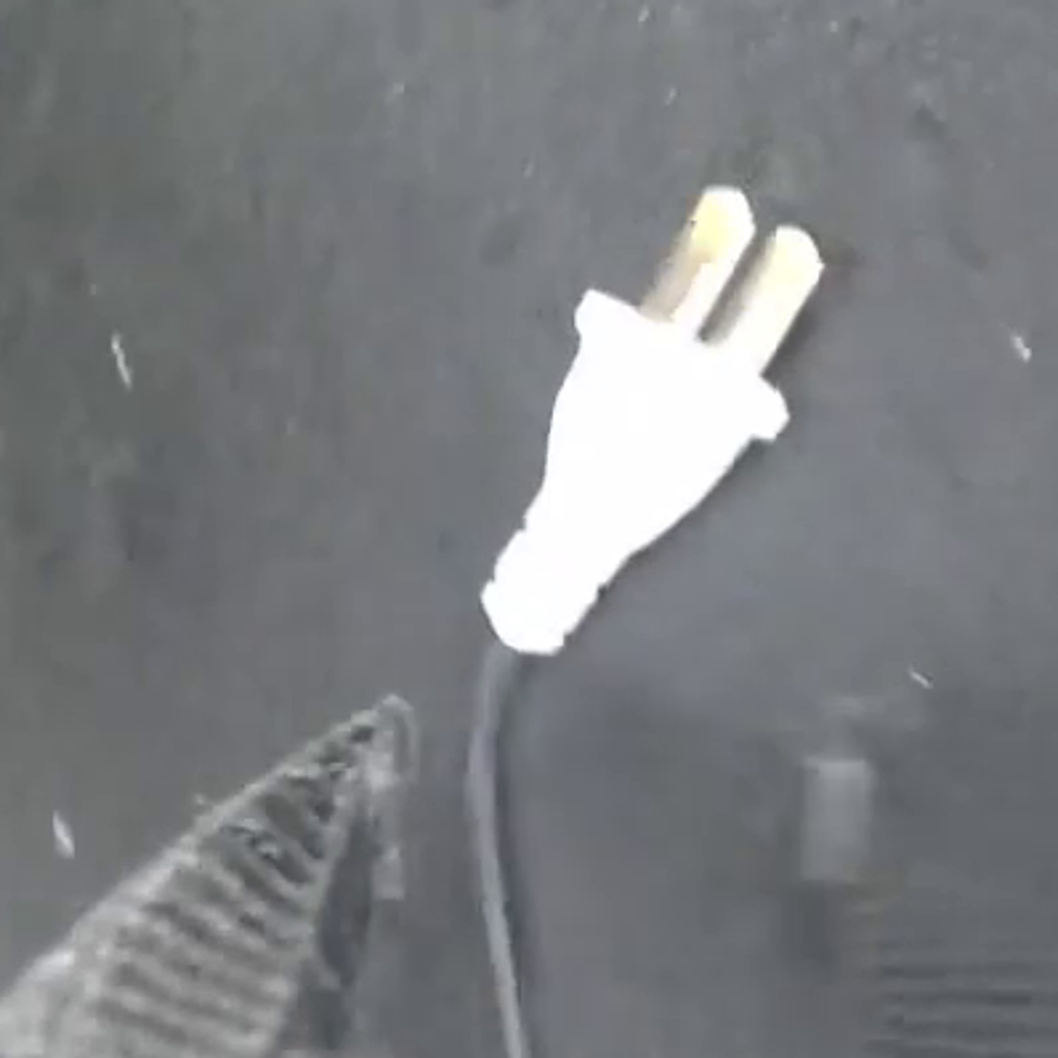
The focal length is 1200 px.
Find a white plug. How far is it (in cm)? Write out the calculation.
Pixel: (665, 397)
Endpoints: (524, 518), (810, 240)
Size in pixels = √((810 − 524)² + (518 − 240)²) = 399 px
Real size ≈ 4.5 cm
Distance from the camera = focal length × real size ÷ size in pixels = 1200 × 4.5 ÷ 399 = 13.5 cm
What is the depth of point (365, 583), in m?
0.15
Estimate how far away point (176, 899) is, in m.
0.10
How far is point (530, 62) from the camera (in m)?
0.14
